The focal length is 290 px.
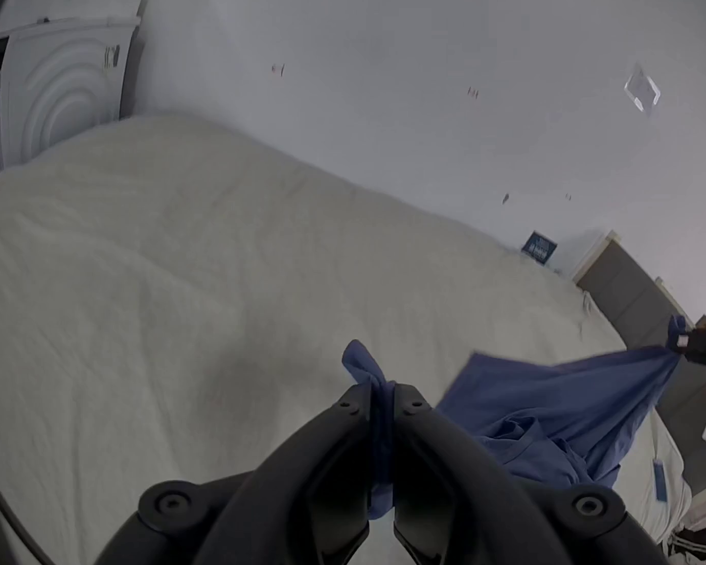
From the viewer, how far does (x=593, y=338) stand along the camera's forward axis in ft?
2.515

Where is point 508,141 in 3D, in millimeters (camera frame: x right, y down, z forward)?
(566, -514, 873)

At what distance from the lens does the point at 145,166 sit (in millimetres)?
541

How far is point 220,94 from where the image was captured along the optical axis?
2.758ft

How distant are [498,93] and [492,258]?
1.939 feet

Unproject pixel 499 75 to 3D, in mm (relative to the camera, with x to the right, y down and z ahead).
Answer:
(485, -701, 727)

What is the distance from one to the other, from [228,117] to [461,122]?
0.843 metres

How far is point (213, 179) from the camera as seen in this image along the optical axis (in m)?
0.621

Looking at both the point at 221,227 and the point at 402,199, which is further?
the point at 402,199

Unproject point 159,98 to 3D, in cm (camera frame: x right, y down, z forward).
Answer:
(-79.8, -70.2, 83.5)

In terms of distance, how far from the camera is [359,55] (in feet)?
2.445

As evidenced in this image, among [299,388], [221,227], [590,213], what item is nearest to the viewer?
[299,388]

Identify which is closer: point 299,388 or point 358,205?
point 299,388

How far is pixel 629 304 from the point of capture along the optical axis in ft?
2.636

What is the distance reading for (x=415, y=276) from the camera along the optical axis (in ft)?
2.168

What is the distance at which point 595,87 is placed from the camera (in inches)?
26.00

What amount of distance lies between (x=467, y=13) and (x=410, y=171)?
0.612m

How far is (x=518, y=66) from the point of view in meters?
0.692

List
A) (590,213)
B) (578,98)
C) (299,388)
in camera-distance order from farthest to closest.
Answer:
(590,213) → (578,98) → (299,388)

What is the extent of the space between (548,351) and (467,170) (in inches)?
27.39

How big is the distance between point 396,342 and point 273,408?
23.7 cm

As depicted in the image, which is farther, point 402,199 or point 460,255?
point 402,199

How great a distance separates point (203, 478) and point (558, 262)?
5.021ft
